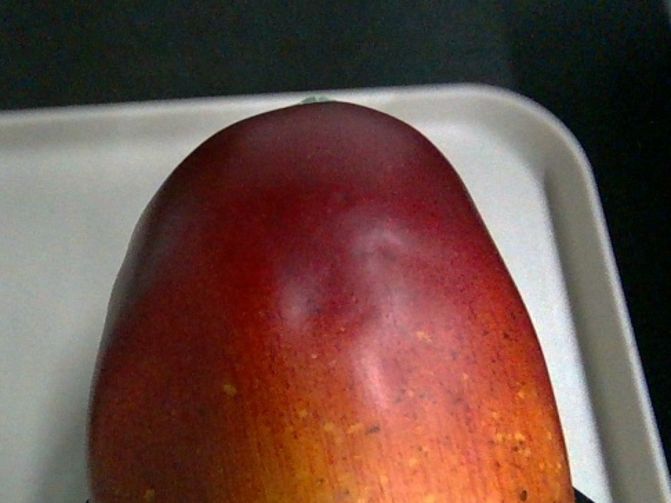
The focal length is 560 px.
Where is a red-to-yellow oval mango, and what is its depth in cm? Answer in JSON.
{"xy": [327, 449], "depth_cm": 5.7}
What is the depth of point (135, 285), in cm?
7.1
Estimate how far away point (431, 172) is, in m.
0.07
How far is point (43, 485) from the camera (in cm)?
13.7
